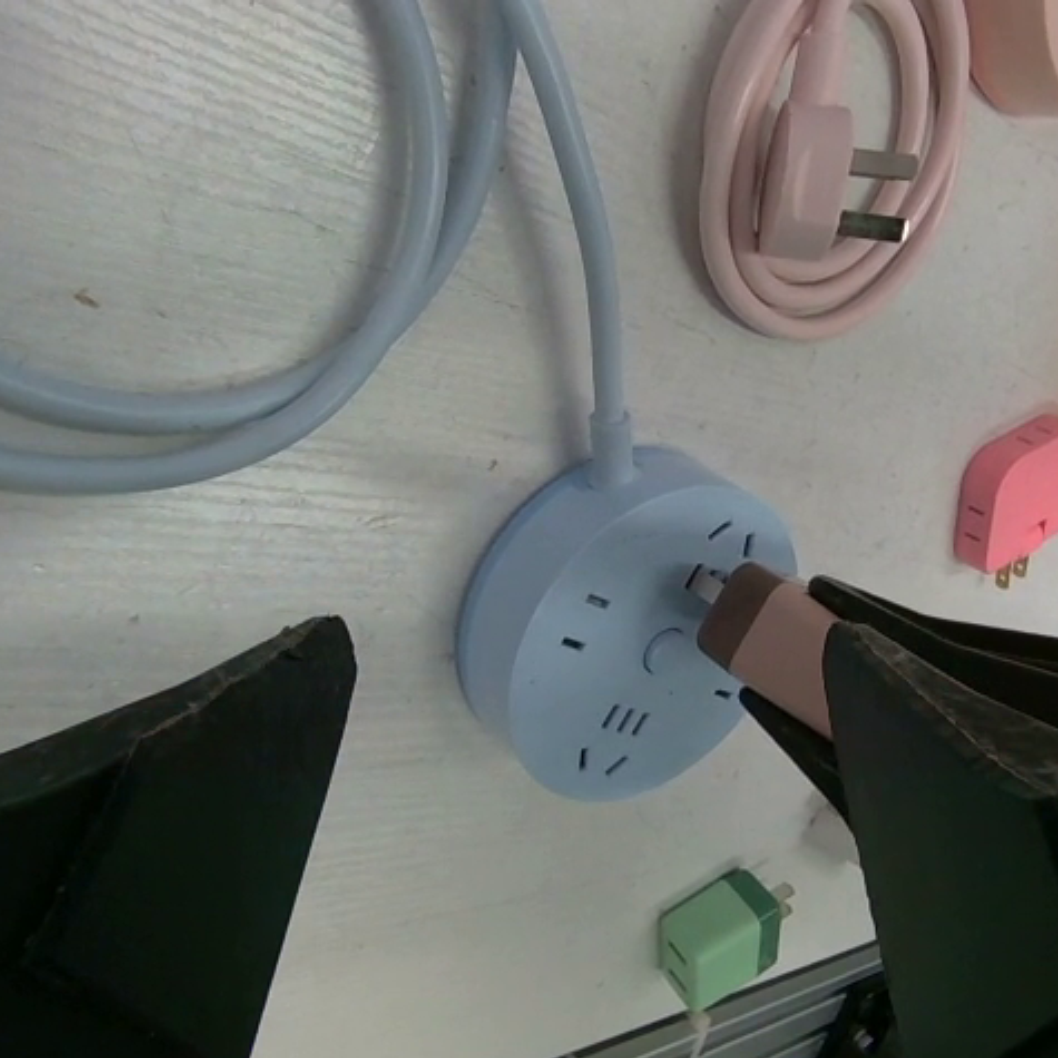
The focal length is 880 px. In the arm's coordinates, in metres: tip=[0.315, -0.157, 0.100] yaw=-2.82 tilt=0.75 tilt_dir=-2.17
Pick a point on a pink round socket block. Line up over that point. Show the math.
Pink round socket block: at (1050, 56)
Where the gripper would land: (388, 489)
Offset right in the image ~ 0.186 m
Offset up in the image ~ 0.095 m
Image right, in the arm's axes = (cos(yaw), sin(yaw)) = (cos(-2.82), sin(-2.82)) = (-0.949, -0.316)
Image up, in the arm's axes = (-sin(yaw), cos(yaw)) = (0.316, -0.949)
Move = offset right * image right + offset up * image up = 0.186 * (-0.949, -0.316) + 0.095 * (0.316, -0.949) = (-0.146, -0.149) m
Goal = tip + move = (0.315, -0.157) + (-0.146, -0.149) = (0.169, -0.306) m
Length of the move = sqrt((-0.146)**2 + (-0.149)**2) = 0.209 m
Lined up before the move (within 0.02 m)? 0.209 >= 0.02, so no
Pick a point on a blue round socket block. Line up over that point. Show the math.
Blue round socket block: at (584, 669)
Where the gripper would land: (388, 489)
Offset right in the image ~ 0.036 m
Offset up in the image ~ -0.051 m
Image right, in the arm's axes = (cos(yaw), sin(yaw)) = (cos(-2.82), sin(-2.82)) = (-0.949, -0.316)
Image up, in the arm's axes = (-sin(yaw), cos(yaw)) = (0.316, -0.949)
Move = offset right * image right + offset up * image up = 0.036 * (-0.949, -0.316) + (-0.051) * (0.316, -0.949) = (-0.050, 0.037) m
Goal = tip + move = (0.315, -0.157) + (-0.050, 0.037) = (0.265, -0.120) m
Length of the move = sqrt((-0.050)**2 + 0.037**2) = 0.062 m
Lined up before the move (within 0.02 m)? 0.062 >= 0.02, so no
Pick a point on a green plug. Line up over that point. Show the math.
Green plug: at (718, 941)
Where the gripper would land: (388, 489)
Offset right in the image ~ 0.103 m
Offset up in the image ~ -0.212 m
Image right, in the arm's axes = (cos(yaw), sin(yaw)) = (cos(-2.82), sin(-2.82)) = (-0.949, -0.316)
Image up, in the arm's axes = (-sin(yaw), cos(yaw)) = (0.316, -0.949)
Move = offset right * image right + offset up * image up = 0.103 * (-0.949, -0.316) + (-0.212) * (0.316, -0.949) = (-0.165, 0.169) m
Goal = tip + move = (0.315, -0.157) + (-0.165, 0.169) = (0.150, 0.012) m
Length of the move = sqrt((-0.165)**2 + 0.169**2) = 0.236 m
Lined up before the move (within 0.02 m)? 0.236 >= 0.02, so no
